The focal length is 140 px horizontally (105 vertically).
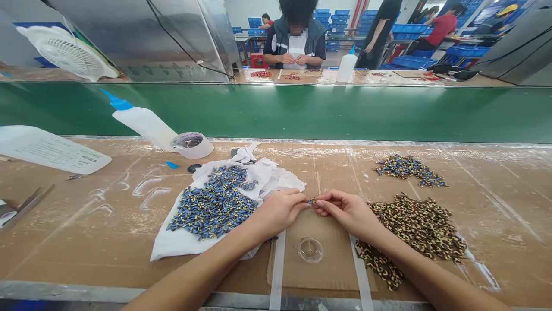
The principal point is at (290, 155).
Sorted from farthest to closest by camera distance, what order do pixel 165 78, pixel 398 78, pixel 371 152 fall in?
pixel 398 78 > pixel 165 78 > pixel 371 152

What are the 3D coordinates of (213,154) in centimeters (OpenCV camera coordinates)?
(-22.3, -0.3, 39.6)

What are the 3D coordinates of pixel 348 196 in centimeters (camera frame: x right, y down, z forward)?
(10.4, 9.6, 24.3)

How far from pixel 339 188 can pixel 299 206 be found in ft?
0.39

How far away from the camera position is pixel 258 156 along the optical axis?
0.39 meters

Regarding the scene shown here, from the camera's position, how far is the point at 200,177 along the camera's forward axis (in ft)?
1.07

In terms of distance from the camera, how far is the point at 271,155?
39.2 cm

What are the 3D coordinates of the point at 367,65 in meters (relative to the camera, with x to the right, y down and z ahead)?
(1.176, -1.802, 2.061)

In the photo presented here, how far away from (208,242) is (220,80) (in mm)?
1009

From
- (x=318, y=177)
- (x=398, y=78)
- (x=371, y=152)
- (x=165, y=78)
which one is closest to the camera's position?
(x=318, y=177)

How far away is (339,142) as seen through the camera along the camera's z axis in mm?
437

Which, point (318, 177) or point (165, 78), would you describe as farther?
point (165, 78)

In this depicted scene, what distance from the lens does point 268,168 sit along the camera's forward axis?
331 mm

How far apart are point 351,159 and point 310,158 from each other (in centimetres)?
11.5

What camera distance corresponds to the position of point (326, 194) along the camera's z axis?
0.876ft

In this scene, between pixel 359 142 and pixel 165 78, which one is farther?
pixel 165 78

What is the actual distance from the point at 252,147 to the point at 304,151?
0.16 metres

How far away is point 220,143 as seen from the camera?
428 mm

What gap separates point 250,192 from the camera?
29.9 cm

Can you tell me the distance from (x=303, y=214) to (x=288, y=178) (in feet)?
0.34

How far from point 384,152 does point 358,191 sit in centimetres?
19.2

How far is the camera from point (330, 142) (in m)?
0.44
